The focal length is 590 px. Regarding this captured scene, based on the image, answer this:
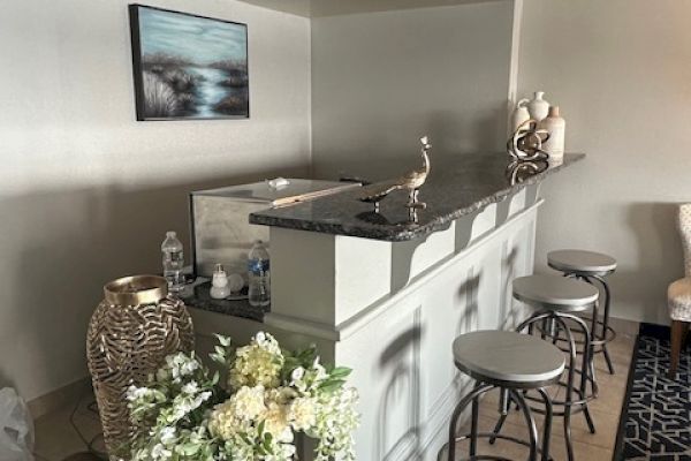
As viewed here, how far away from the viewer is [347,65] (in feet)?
14.4

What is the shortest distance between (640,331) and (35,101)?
377cm

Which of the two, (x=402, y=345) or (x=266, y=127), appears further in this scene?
(x=266, y=127)

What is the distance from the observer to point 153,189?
10.9 ft

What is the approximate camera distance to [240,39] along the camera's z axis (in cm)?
379

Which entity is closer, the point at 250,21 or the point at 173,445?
the point at 173,445

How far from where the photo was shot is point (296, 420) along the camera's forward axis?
139cm

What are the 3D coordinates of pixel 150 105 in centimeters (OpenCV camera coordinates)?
(-105, -68, 319)

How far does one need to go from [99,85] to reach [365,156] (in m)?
2.06

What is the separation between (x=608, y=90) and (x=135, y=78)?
9.30 feet

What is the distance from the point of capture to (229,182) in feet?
12.6

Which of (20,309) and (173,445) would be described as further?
(20,309)

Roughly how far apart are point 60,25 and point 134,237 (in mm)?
1120

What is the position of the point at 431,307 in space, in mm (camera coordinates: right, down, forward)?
(336, 300, 2309)

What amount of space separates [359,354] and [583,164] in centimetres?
269

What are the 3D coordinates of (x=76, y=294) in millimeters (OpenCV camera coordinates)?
(-1350, 321, 2963)

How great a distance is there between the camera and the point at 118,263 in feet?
10.4

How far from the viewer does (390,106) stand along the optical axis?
4.29 meters

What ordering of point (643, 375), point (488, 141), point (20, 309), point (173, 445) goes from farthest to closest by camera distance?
point (488, 141)
point (643, 375)
point (20, 309)
point (173, 445)

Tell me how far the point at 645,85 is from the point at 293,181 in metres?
2.49

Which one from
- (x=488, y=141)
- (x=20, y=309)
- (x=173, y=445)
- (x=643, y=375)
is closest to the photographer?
(x=173, y=445)

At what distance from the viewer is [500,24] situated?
383cm

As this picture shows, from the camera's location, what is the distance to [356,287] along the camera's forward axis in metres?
1.73
